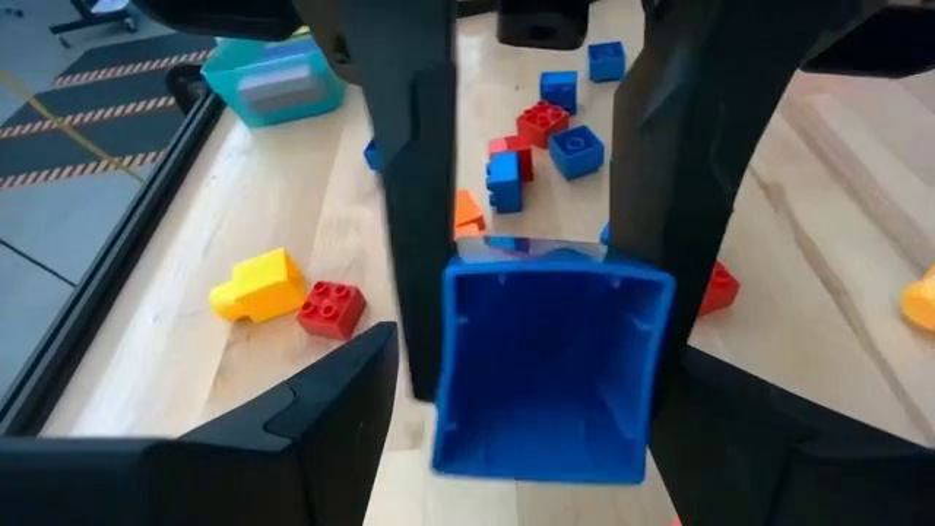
**Between the red block seen at (332, 307) and the small blue cube block seen at (605, 53), which is at greater depth?**
The small blue cube block

**Planning a pinch grasp on the small blue cube block seen at (605, 53): how wide is it?**
0.031 m

**To grasp the red block seen at (332, 307), what opening width is needed?**
0.037 m

